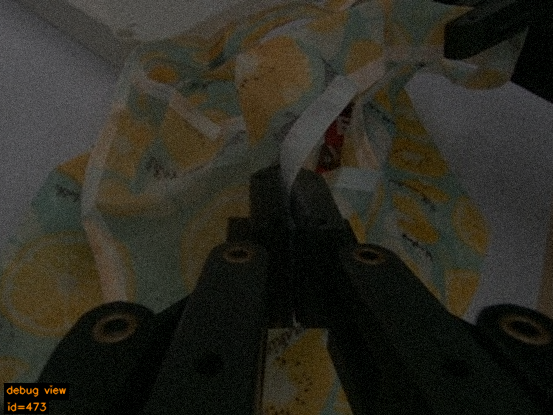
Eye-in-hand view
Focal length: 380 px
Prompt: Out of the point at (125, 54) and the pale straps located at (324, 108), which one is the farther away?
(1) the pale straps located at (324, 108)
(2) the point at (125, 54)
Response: (2) the point at (125, 54)

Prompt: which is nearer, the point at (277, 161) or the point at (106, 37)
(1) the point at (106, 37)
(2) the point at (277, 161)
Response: (2) the point at (277, 161)

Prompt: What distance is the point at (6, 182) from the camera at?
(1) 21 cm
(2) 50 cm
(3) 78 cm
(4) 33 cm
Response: (1) 21 cm

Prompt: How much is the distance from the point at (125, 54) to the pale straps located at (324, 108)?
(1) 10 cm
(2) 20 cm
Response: (2) 20 cm

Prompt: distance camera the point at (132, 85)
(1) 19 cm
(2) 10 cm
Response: (1) 19 cm

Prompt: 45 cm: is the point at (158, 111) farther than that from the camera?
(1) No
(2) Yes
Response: (1) No

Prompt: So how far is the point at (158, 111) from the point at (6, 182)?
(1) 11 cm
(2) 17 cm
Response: (1) 11 cm

